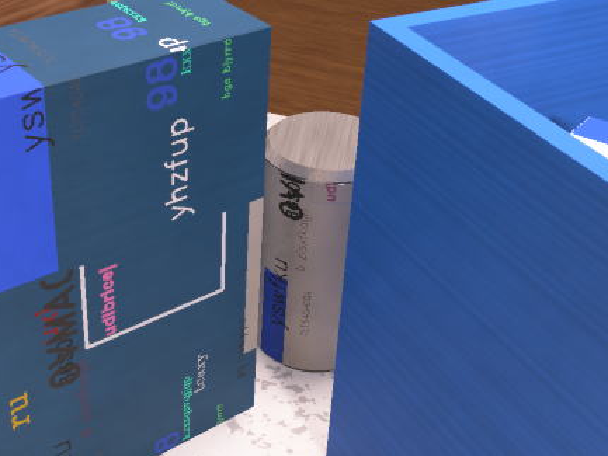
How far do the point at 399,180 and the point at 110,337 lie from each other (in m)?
0.14

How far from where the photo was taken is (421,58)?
1.148 feet

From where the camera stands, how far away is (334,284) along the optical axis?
0.51m

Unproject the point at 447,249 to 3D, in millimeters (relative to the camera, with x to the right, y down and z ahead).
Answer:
(50, 7, 364)

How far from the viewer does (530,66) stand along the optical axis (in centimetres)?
41.3

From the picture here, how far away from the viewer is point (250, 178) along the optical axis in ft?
1.45

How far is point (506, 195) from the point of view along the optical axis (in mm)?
328

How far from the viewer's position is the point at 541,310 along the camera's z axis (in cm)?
32.6

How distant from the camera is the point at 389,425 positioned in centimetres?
43.1

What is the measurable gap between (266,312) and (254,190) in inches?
4.14

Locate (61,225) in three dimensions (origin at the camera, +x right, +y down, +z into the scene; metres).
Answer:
(-0.090, -0.001, 0.387)

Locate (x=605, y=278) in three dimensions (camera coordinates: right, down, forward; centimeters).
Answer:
(8.5, 1.4, 29.7)

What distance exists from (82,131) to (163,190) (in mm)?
50

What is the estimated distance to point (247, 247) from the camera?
0.46 m

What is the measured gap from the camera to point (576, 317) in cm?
31.2

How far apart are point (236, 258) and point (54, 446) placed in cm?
11.0
